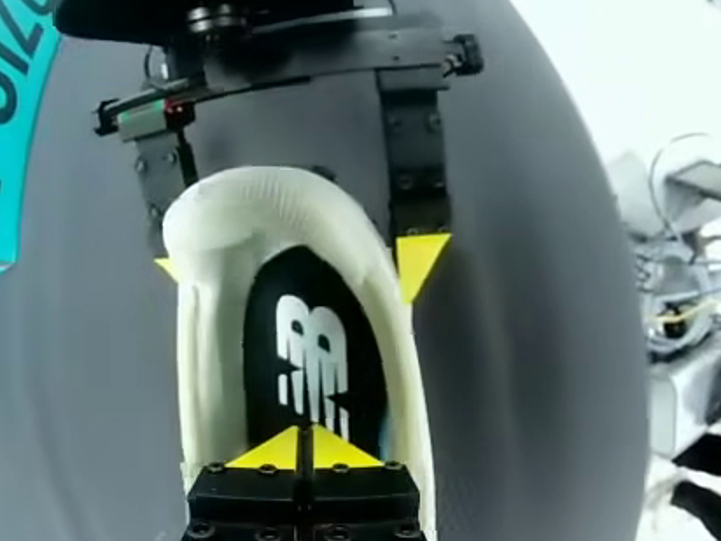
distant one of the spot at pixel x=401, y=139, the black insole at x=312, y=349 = the black insole at x=312, y=349
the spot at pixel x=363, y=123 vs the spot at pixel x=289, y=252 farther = the spot at pixel x=363, y=123
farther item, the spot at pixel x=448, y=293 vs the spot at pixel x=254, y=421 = the spot at pixel x=448, y=293
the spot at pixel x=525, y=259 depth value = 7.5 inches
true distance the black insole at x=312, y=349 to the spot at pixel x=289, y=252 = 1.6 inches
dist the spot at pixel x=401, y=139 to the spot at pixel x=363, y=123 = 3.6 inches
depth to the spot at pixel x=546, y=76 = 8.3 inches
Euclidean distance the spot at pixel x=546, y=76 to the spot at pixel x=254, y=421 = 10.9 inches
